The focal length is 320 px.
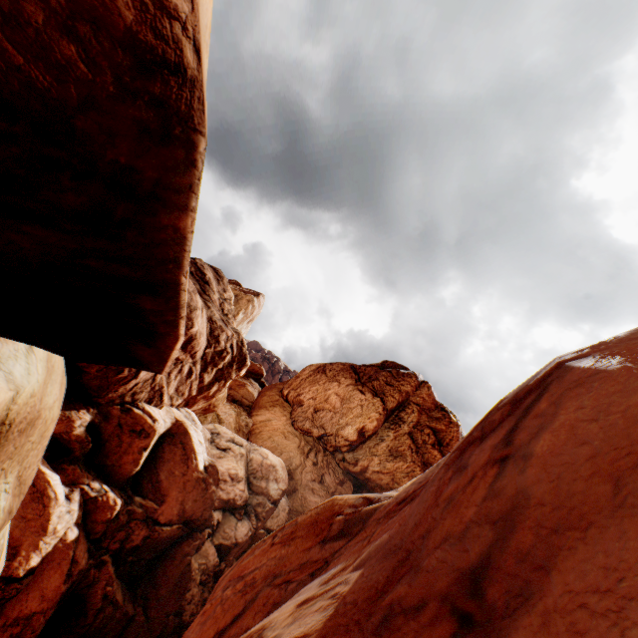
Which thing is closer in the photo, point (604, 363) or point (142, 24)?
point (142, 24)

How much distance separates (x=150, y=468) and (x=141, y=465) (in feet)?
4.57

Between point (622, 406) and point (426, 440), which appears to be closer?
point (622, 406)

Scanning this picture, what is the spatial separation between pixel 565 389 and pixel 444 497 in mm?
1789

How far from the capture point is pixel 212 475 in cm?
1786

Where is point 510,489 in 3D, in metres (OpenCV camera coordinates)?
(1.59, 1.41, 2.64)

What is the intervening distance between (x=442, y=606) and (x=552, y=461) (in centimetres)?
132

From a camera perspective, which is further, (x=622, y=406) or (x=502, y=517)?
(x=502, y=517)

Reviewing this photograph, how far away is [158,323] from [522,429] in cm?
349

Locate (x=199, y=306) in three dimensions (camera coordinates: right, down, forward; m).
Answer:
(-7.82, -0.82, 20.95)

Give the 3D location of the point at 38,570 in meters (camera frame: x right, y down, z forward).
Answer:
(-9.88, 8.86, 11.23)

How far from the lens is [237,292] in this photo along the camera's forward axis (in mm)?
41219

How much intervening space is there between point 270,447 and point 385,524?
34174mm

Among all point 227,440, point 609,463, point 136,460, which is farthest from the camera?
point 227,440

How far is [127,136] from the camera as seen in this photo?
1.08 meters

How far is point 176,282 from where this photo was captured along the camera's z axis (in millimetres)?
1741

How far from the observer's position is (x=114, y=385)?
15172 millimetres

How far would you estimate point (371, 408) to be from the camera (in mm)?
33688

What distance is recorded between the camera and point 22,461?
3871mm

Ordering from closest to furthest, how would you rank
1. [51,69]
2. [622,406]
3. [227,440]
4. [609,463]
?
[51,69], [609,463], [622,406], [227,440]

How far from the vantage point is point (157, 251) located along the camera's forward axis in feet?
4.95

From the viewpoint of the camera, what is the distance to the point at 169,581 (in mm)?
16266

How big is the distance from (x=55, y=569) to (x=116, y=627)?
19.2 ft
